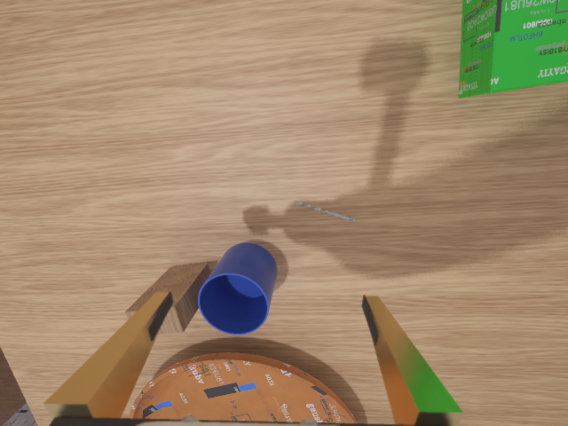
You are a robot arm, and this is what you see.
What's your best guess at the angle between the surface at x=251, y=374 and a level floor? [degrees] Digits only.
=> 0
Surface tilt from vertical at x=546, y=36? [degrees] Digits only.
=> 90
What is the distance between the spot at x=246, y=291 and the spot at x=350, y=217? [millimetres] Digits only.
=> 120
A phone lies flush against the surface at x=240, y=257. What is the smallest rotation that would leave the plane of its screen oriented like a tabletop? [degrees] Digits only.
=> 90
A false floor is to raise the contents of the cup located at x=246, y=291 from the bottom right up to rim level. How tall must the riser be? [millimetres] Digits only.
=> 48
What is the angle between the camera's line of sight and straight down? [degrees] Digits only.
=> 18
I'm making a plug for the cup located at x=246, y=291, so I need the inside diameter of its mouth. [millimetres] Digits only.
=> 53
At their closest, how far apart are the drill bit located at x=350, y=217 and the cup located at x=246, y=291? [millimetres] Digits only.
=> 52
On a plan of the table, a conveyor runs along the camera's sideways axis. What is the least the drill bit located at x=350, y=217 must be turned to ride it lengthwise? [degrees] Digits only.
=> 15
